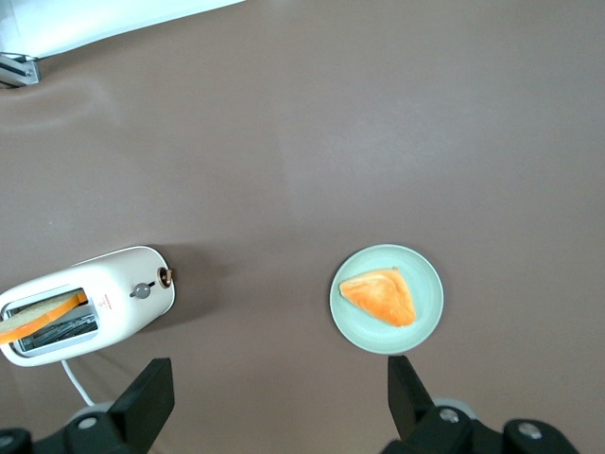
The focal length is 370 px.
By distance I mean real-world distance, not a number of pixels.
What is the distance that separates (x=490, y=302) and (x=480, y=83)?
1.264ft

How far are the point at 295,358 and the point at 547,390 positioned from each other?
0.473 metres

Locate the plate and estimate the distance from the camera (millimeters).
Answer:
(430, 285), 650 millimeters

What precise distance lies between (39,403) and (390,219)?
2.613ft

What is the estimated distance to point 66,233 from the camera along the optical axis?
0.690 metres

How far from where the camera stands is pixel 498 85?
616mm

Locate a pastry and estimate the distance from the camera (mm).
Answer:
[380,296], 620 mm

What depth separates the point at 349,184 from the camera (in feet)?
2.128

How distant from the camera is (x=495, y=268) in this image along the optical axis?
651 millimetres

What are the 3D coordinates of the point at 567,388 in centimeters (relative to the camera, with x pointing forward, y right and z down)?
(66.8, 48.4, 29.7)

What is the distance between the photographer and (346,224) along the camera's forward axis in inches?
25.86

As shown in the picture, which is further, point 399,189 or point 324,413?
point 324,413

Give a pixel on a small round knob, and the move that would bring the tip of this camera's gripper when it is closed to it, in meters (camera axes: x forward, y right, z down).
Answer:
(167,276), offset (0.490, -0.237, 0.034)

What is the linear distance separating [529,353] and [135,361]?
751 millimetres

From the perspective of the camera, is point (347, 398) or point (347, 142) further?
point (347, 398)

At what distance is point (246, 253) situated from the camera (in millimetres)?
674

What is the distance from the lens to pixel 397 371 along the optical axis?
0.124m

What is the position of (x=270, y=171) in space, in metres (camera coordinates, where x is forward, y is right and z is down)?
(0.654, -0.064, -0.101)

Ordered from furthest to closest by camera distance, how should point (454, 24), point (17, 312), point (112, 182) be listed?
point (112, 182) > point (454, 24) > point (17, 312)

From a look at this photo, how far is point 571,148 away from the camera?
62.0 centimetres
